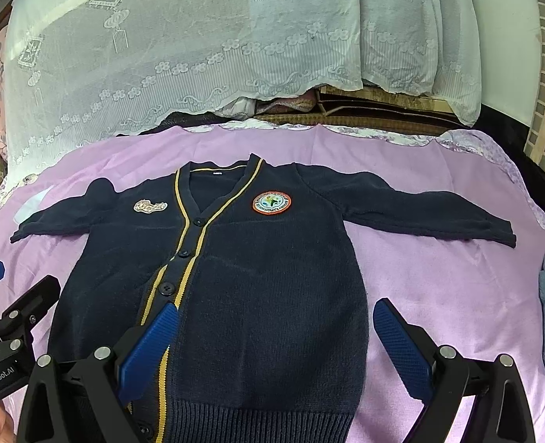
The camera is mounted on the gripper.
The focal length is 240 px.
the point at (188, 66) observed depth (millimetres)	560
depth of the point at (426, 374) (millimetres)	57
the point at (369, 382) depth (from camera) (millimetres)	141
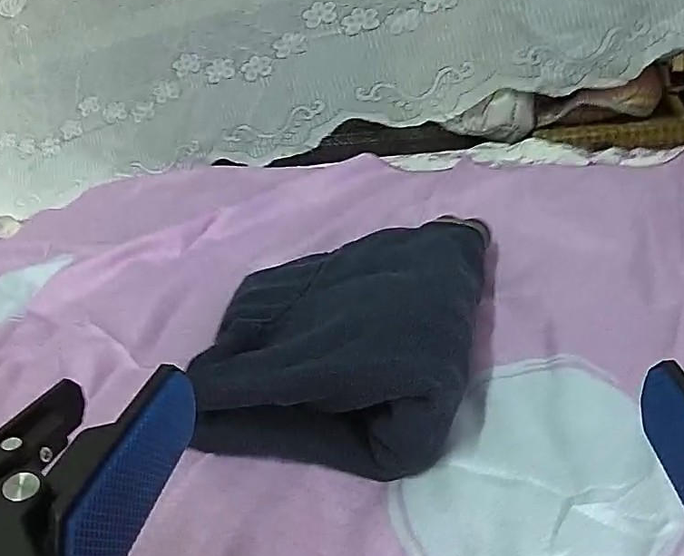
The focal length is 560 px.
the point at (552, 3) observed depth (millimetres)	559
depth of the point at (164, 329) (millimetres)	450
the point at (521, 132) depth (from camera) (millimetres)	665
